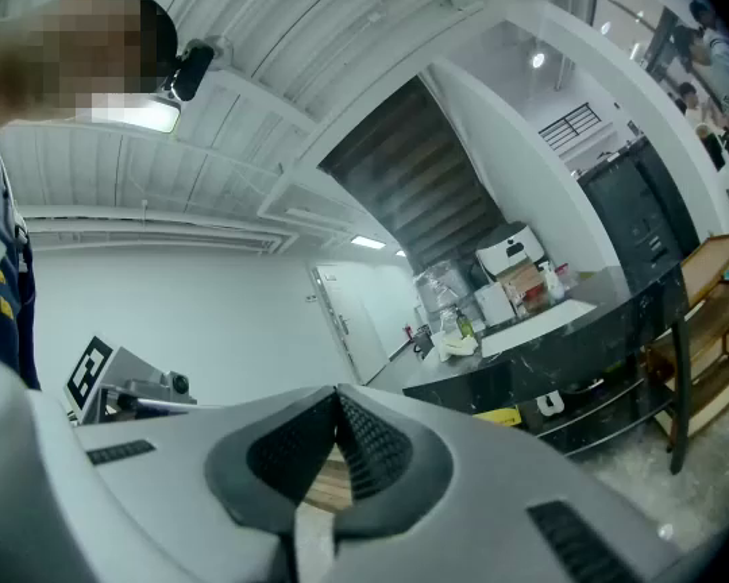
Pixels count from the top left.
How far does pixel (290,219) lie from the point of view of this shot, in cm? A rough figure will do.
229 cm
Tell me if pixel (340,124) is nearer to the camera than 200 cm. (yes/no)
yes
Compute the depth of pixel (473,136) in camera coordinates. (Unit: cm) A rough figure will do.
164 cm
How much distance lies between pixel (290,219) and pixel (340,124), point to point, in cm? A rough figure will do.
125 cm
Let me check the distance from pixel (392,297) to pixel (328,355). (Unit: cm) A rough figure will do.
262 cm
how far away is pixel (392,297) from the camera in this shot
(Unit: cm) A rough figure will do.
492 cm
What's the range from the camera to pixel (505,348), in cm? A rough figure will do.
62 cm
